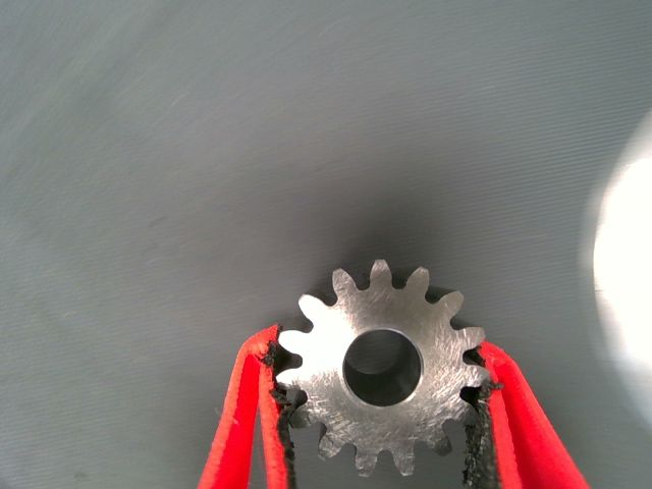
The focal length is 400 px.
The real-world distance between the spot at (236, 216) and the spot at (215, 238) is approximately 0.8 cm.
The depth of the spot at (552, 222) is 10.8 cm.
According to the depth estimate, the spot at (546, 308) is 10.8 cm from the camera.
